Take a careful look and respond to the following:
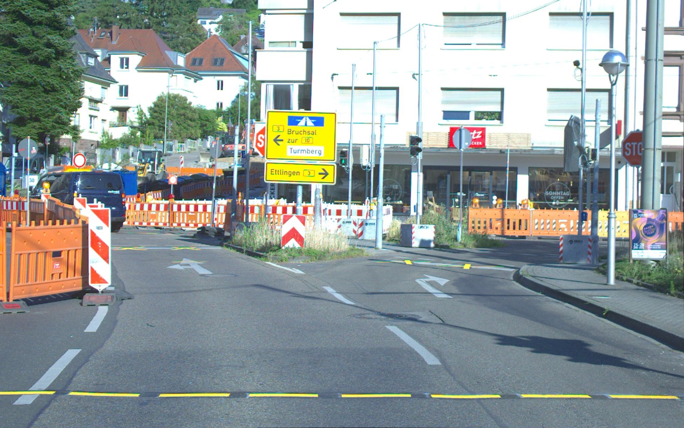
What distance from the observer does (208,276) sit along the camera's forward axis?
70.0 feet

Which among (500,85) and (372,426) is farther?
(500,85)

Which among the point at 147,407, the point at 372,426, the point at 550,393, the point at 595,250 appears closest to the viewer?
the point at 372,426

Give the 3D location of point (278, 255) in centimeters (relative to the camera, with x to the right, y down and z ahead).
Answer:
(-135, 98, 2665)

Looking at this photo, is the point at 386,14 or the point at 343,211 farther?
the point at 386,14

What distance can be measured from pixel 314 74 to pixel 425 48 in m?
4.80

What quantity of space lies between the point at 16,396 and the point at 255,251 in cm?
1803

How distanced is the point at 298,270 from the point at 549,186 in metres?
26.5

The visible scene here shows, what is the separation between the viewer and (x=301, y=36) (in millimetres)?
50983

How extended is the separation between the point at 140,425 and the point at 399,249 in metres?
23.4

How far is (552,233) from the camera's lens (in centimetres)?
4216

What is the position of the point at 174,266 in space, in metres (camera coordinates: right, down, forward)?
(-3.30, 1.12, 24.33)

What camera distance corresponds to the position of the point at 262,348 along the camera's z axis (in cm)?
1172

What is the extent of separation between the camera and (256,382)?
383 inches

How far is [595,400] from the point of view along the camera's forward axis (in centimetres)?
909

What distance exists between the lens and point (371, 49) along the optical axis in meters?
49.5

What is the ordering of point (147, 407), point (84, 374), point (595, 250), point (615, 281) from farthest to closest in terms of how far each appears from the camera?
point (595, 250) → point (615, 281) → point (84, 374) → point (147, 407)

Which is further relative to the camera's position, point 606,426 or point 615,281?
point 615,281

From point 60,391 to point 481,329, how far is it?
5754 millimetres

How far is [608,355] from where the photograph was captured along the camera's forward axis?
11.7m

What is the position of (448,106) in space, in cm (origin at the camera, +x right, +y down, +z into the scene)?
(436, -412, 4894)

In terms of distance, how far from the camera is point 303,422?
318 inches

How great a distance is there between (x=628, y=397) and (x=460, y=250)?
22.1 metres
